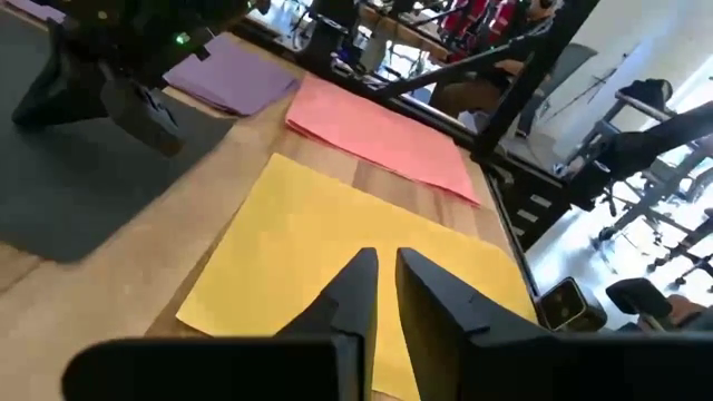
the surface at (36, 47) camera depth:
36 cm
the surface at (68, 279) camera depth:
20 cm
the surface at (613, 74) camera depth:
351 cm
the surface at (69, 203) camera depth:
24 cm
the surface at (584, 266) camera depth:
246 cm
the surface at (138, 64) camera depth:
27 cm
